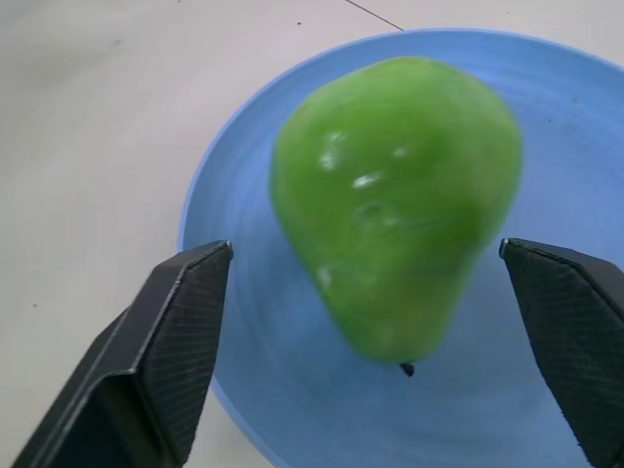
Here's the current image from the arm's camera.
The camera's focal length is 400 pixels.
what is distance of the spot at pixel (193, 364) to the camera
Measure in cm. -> The depth is 7.2 cm.
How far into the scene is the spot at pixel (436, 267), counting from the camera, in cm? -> About 9.6 cm from the camera.
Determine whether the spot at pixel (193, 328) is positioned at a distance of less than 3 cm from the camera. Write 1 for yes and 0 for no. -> 0
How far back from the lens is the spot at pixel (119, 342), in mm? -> It's about 60 mm away.
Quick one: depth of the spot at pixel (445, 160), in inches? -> About 3.5 in from the camera.
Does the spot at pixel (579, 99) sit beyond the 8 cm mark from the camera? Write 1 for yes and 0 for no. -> 1
